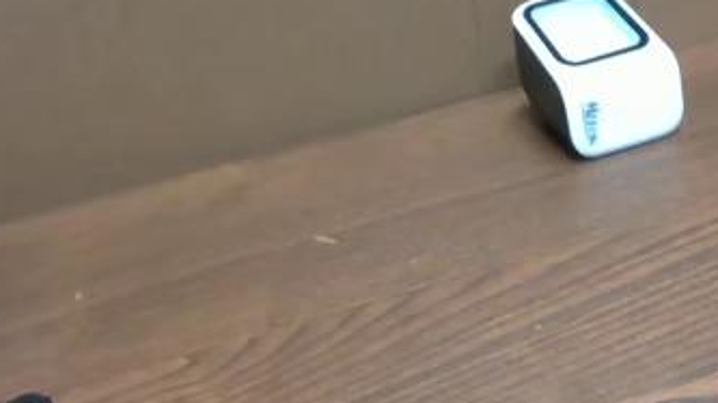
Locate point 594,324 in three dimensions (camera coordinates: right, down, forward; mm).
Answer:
(121, 63, 352)

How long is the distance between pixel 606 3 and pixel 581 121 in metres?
0.113

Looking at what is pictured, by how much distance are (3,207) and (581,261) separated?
529 mm

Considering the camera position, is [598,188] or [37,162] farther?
[37,162]

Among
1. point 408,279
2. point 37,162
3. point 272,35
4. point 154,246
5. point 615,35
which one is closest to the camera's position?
point 408,279

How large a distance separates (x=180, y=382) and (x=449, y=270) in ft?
0.540

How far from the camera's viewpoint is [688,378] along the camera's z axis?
0.307m

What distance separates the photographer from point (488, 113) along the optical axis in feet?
1.965

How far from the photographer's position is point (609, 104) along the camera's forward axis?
47.4 centimetres

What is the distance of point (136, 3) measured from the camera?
1.934 ft

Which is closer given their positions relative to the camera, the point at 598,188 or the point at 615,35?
the point at 598,188

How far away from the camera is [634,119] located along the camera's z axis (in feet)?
1.575

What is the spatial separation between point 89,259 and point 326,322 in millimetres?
228

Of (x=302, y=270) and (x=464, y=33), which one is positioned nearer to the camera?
(x=302, y=270)

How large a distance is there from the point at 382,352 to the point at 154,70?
363mm

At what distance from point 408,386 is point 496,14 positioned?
382 millimetres

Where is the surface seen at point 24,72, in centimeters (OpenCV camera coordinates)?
(-27.9, -10.9, 61.2)

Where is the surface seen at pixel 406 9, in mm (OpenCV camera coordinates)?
(42, -167, 604)

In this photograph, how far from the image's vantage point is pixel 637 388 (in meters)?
0.310

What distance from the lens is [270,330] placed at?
41.3 centimetres

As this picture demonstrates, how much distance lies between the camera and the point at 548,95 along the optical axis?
0.507 metres

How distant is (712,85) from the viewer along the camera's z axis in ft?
1.800

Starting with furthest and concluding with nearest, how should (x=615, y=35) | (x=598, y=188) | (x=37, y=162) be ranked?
(x=37, y=162)
(x=615, y=35)
(x=598, y=188)
